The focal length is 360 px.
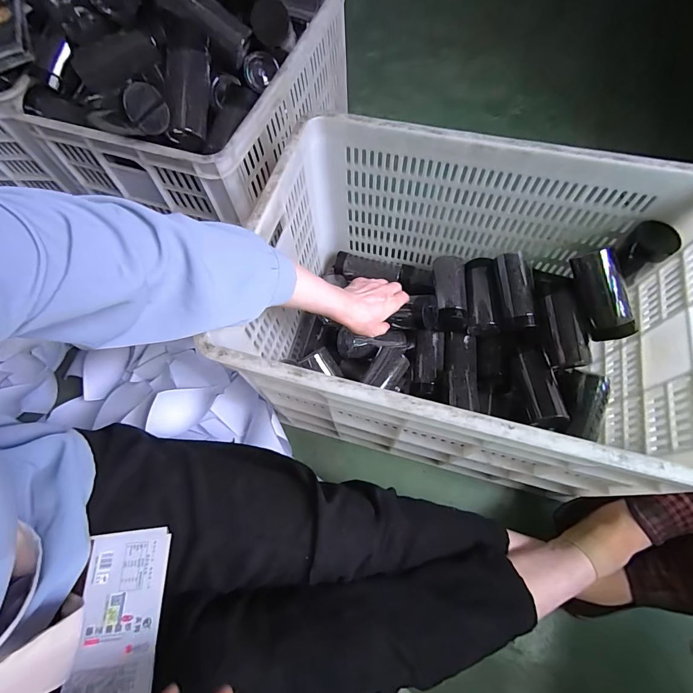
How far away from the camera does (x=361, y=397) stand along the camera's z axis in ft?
1.22

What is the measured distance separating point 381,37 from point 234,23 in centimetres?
82.4

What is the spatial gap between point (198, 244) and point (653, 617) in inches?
32.31

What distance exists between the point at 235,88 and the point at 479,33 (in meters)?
1.24

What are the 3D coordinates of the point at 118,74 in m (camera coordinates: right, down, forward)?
(-0.363, -0.432, 0.571)

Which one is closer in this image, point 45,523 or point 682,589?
point 45,523

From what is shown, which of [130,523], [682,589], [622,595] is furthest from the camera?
[622,595]

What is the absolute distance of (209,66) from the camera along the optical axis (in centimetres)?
59.4

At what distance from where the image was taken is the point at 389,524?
0.42m

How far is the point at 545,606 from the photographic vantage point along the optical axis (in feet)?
1.44

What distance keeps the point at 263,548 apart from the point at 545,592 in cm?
35.1

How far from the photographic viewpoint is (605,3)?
116.8 cm

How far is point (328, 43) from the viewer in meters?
0.74

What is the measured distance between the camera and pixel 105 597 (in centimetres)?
34.9

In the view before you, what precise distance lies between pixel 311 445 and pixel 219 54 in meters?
0.69

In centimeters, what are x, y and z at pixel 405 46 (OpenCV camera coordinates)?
(19.0, -96.7, 115.6)

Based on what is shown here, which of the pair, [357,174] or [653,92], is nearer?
[357,174]

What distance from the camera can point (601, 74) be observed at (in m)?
1.29

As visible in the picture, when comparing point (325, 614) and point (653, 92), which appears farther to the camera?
point (653, 92)

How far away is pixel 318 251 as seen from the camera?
2.514 ft

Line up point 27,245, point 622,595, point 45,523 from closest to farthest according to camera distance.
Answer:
point 27,245
point 45,523
point 622,595

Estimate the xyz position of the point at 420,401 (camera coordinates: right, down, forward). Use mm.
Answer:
(76, 57, 367)

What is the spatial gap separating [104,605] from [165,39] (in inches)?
30.06
